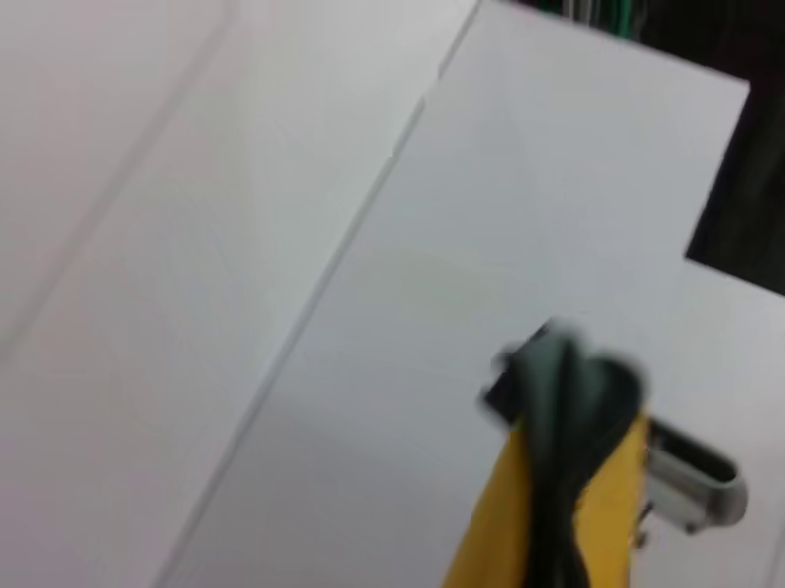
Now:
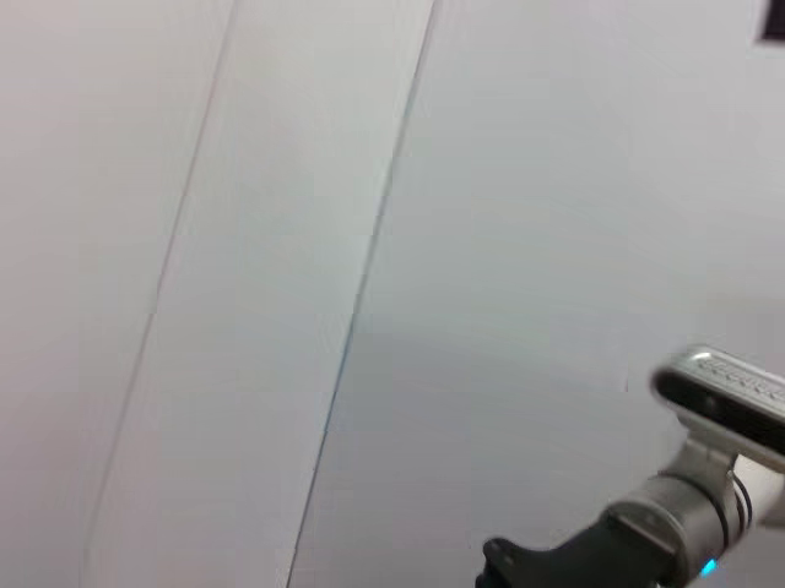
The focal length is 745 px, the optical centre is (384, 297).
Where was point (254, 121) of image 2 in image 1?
[228, 132]
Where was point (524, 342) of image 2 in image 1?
[432, 445]
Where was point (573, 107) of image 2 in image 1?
[530, 237]
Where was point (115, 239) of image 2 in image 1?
[51, 171]
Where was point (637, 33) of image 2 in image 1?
[601, 190]
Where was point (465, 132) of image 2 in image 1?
[425, 232]
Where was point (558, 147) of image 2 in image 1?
[508, 269]
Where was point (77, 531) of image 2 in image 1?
out of view
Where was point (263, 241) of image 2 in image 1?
[200, 252]
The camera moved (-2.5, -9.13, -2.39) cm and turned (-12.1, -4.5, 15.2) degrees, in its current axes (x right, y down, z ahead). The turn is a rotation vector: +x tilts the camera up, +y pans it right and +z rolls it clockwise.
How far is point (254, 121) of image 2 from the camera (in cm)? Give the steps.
Match in image 1: (228, 132)
Lens distortion: small
Corrected for the turn = (228, 132) rotated by (12.1, 4.5, -15.2) degrees = (219, 5)
Disparity in y = 5 - 121 = -116 px
Pixels from centre = 5 - 297 = -292 px
Depth = (focal length × move down - pixels from centre × move ahead) / disparity = (745 × (-9.13) - (-292) × (-2.39)) / (-116) = (-6801.85 - 697.88) / (-116) = -7499.73 / (-116) = 64.7 cm
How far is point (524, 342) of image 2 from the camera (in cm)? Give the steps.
Match in image 1: (432, 445)
Lens distortion: small
Corrected for the turn = (432, 445) rotated by (12.1, 4.5, -15.2) degrees = (506, 263)
Disparity in y = 263 - 342 = -79 px
Pixels from centre = 263 - 297 = -34 px
Depth = (focal length × move down - pixels from centre × move ahead) / disparity = (745 × (-9.13) - (-34) × (-2.39)) / (-79) = (-6801.85 - 81.26) / (-79) = -6883.11 / (-79) = 87.1 cm
